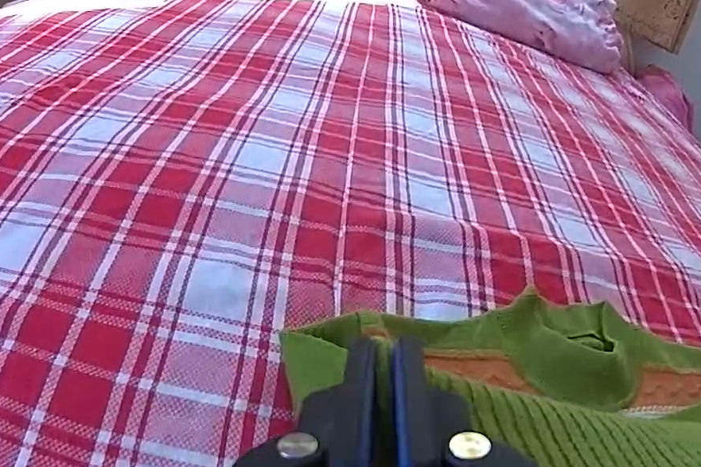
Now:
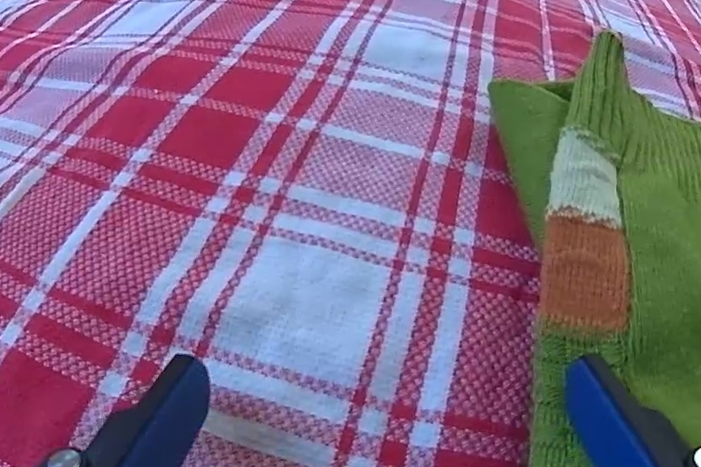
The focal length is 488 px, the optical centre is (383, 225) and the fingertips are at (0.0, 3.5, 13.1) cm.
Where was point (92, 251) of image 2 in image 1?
out of view
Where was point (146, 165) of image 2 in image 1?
[43, 425]
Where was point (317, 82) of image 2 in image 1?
[149, 336]
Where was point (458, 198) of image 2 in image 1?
[253, 439]
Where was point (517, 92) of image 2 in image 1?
[300, 343]
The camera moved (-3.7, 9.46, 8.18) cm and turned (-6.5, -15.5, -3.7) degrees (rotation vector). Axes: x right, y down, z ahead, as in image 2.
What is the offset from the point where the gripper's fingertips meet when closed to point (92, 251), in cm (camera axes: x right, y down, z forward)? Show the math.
Match in image 1: out of view, so can't triangulate
Estimated depth ≈ 13.9 cm
Right of the camera ≈ -9.5 cm
Down from the camera ≈ 0.9 cm
From the fingertips = (right, down, depth) - fingertips = (-9.5, 0.9, 13.9) - (0.0, 3.5, 13.1) = (-9.5, -2.6, 0.8) cm
Is that point where the fingertips would close? no
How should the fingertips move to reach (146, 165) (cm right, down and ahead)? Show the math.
Match in image 1: (43, 425)
Lens distortion: too large to triangulate
Estimated depth ≈ 16.9 cm
Right of the camera ≈ -9.0 cm
Down from the camera ≈ -2.3 cm
From the fingertips = (right, down, depth) - fingertips = (-9.0, -2.3, 16.9) - (0.0, 3.5, 13.1) = (-9.0, -5.8, 3.8) cm
Is that point where the fingertips would close? no
